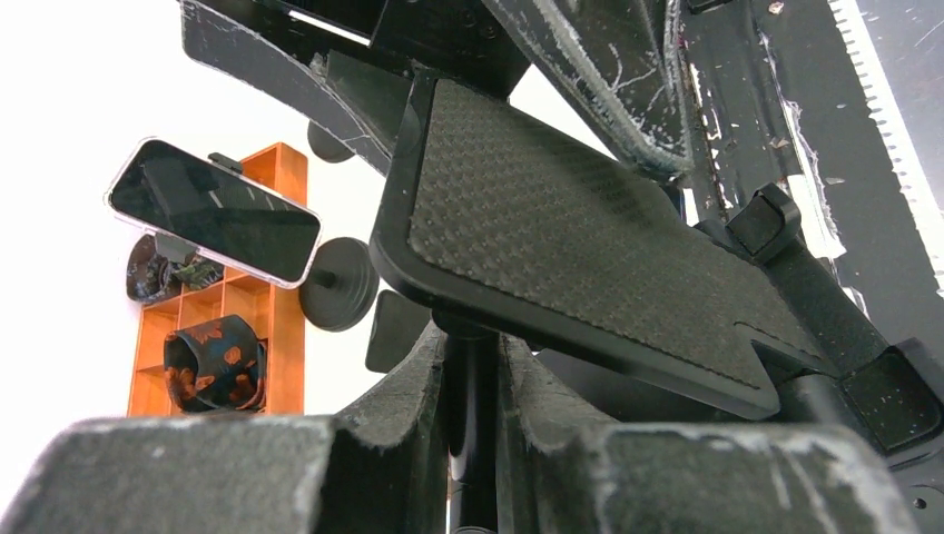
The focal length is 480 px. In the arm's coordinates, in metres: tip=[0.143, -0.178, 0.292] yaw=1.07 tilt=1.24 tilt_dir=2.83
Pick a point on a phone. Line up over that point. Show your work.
Phone: at (178, 195)
Going straight down, the gripper lands at: (646, 383)
Error right in the image ≈ -0.286 m
Error up in the image ≈ 0.137 m
Image right, in the arm's axes = (cos(yaw), sin(yaw)) = (cos(1.07), sin(1.07)) = (0.480, 0.877)
Image up, in the arm's axes = (-sin(yaw), cos(yaw)) = (-0.877, 0.480)
Move = error right × image right + error up × image up = -0.286 × (0.480, 0.877) + 0.137 × (-0.877, 0.480) = (-0.257, -0.185) m
Goal = tip + move = (0.143, -0.178) + (-0.257, -0.185) = (-0.114, -0.363) m
Length of the move = √((-0.257)² + (-0.185)²) = 0.317 m
Lined up to begin with (within 0.02 m)? 0.317 ≥ 0.02, so no
